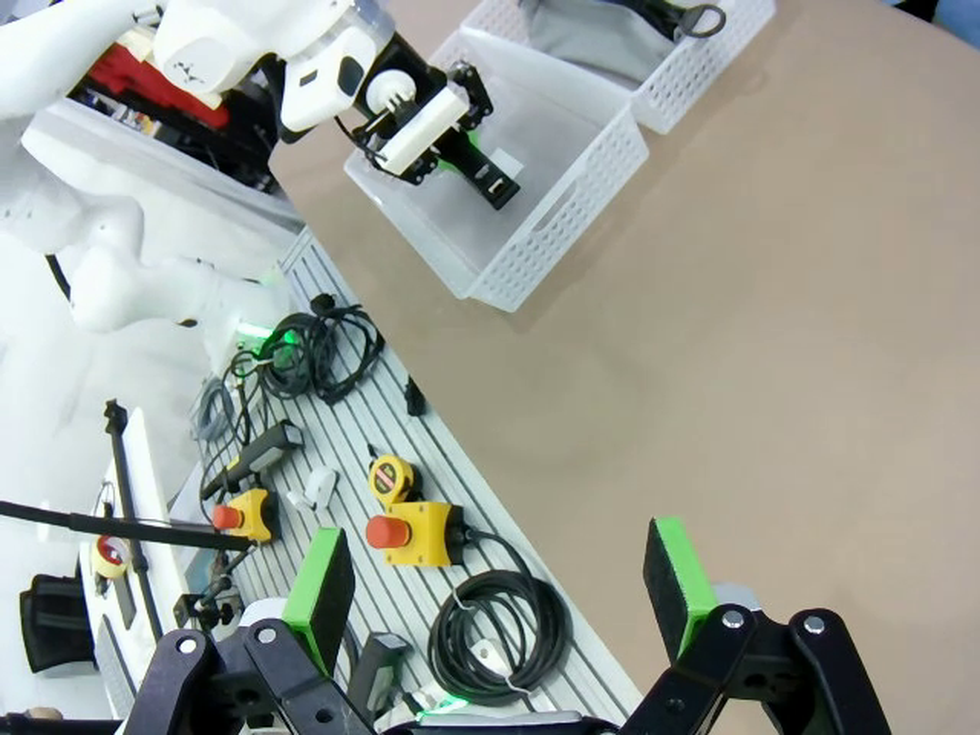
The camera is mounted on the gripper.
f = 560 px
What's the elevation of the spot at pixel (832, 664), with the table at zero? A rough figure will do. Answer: Its height is 11 inches.
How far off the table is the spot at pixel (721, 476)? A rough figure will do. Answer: Its height is 0 inches.
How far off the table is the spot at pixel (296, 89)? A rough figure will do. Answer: It's 9 inches up.
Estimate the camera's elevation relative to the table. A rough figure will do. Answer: The camera is at 15 inches.
